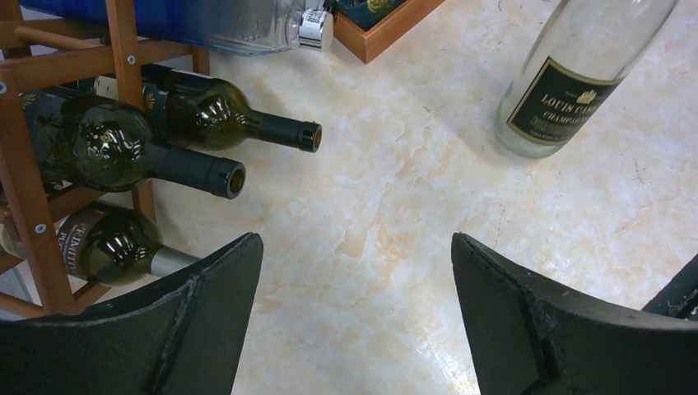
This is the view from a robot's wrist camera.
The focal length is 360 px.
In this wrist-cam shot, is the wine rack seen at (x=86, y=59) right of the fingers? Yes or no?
No.

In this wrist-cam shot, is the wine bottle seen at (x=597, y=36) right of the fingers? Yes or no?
Yes.

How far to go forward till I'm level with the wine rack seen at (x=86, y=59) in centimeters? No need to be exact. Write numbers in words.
Eighteen centimetres.

